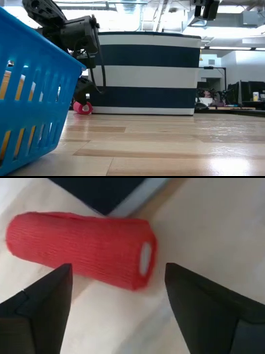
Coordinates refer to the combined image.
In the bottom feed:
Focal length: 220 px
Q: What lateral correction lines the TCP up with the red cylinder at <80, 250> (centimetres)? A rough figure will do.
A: 2 to the left
